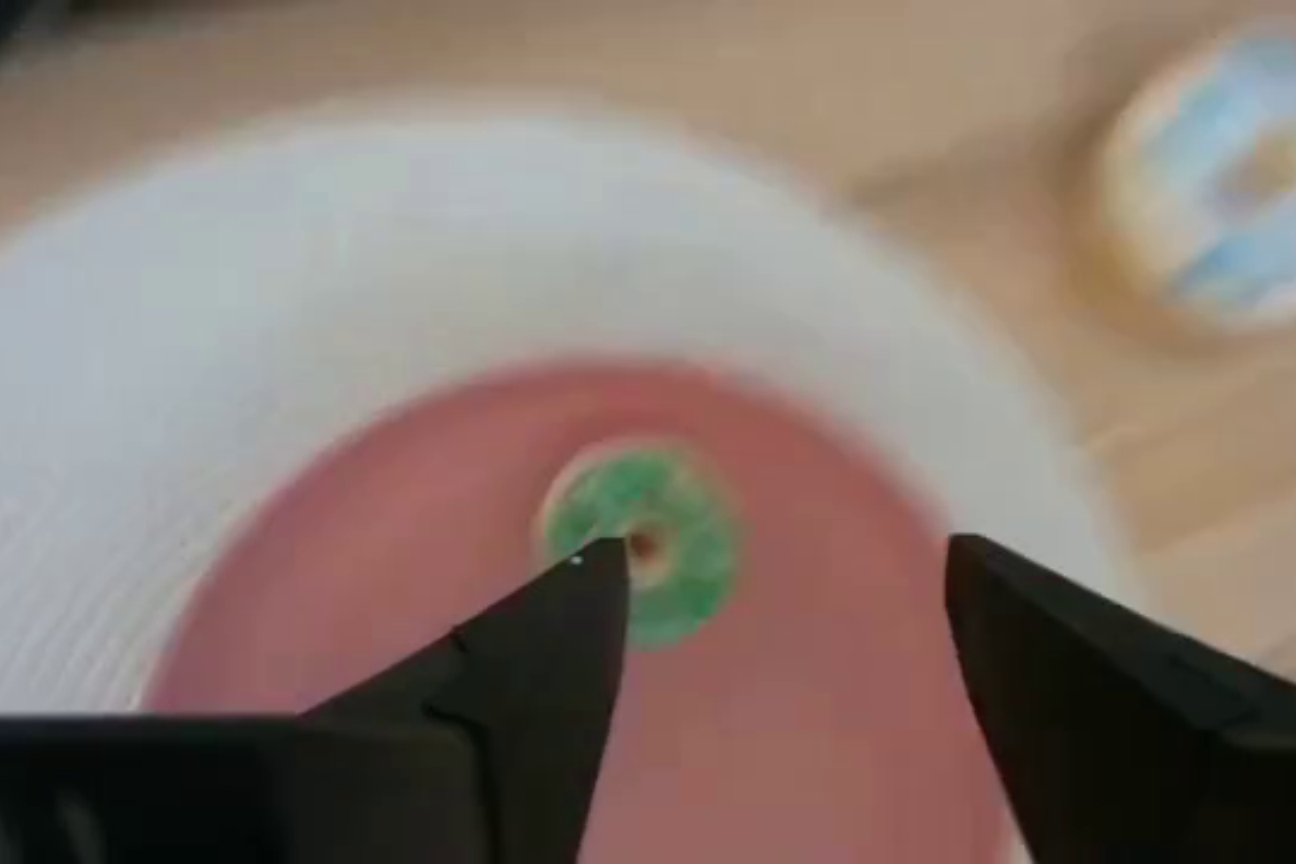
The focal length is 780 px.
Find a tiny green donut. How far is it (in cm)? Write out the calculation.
Pixel: (634, 493)
Opposite edges: (573, 460), (719, 606)
Apparent span = sqrt((719 - 573)^2 + (606 - 460)^2) = 206 px
Real span: about 5.0 cm
Depth = focal length * real span / apparent span = 780 * 5.0 / 206 = 18.9 cm
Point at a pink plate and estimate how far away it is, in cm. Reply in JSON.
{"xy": [795, 757], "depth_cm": 20.2}
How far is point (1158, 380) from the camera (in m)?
0.238
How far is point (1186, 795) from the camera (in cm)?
6.0
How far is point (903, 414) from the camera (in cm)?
22.0
